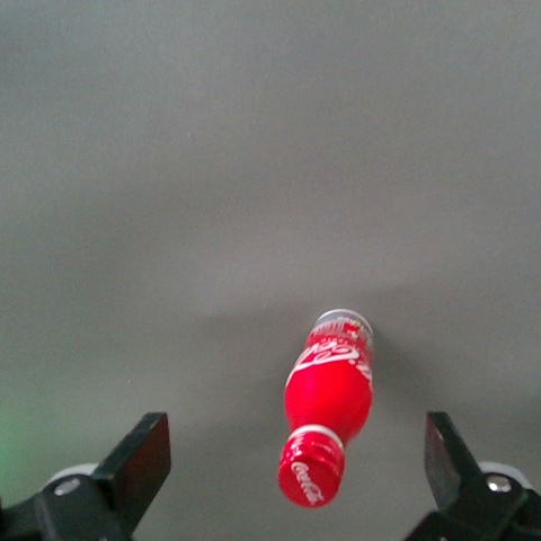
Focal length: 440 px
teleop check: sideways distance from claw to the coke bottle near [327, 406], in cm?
To be in line with the coke bottle near [327, 406], the fingertips should slide 1.3 centimeters to the right.
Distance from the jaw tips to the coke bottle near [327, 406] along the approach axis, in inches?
The fingertips would draw even with the coke bottle near [327, 406] after a forward move of 2.1 inches.
